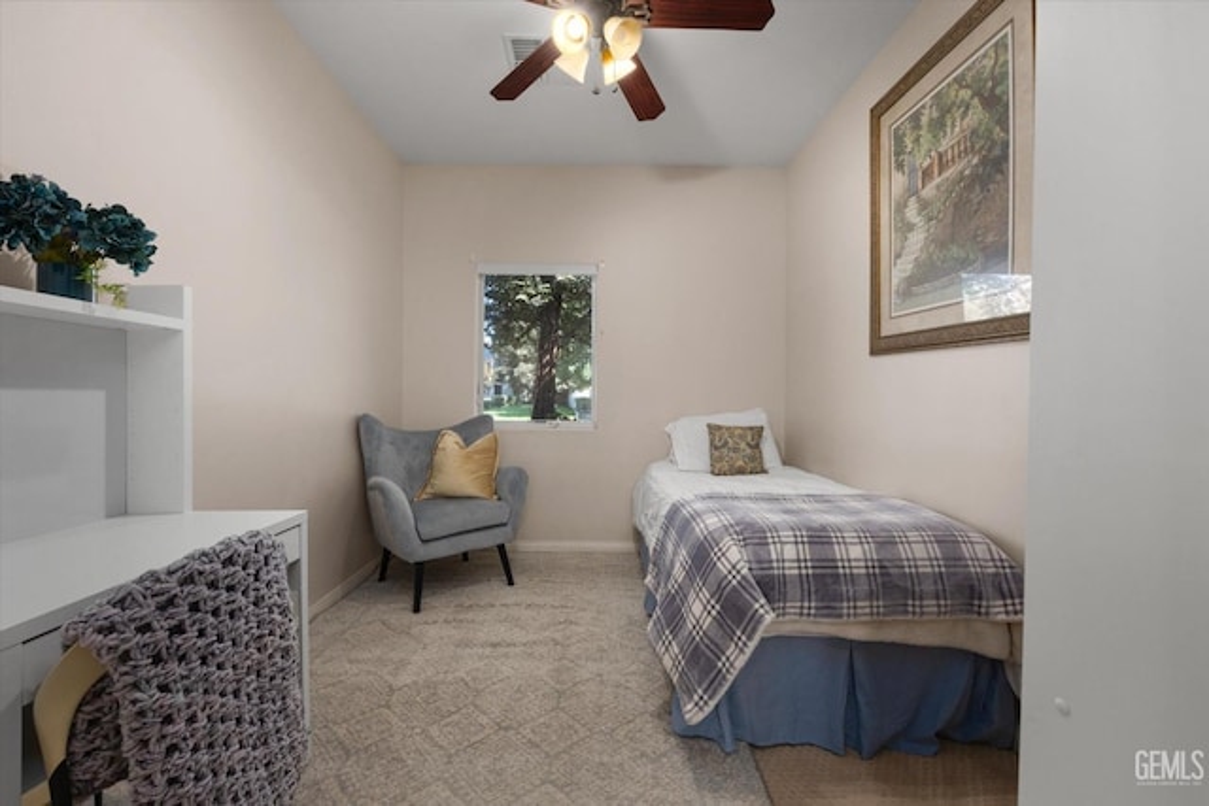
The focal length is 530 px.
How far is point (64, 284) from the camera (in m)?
1.165
